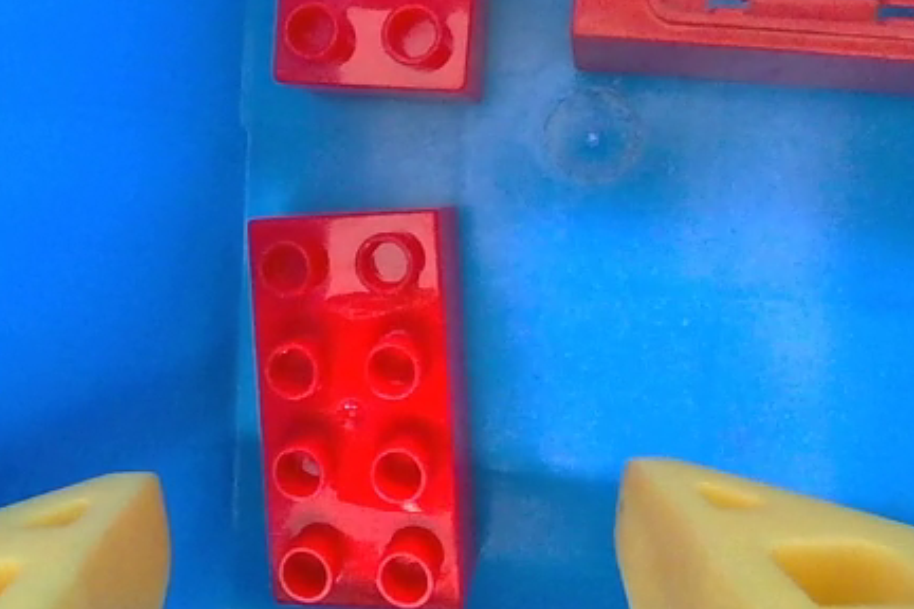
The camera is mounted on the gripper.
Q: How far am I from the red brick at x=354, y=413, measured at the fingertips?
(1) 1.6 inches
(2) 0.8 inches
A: 1
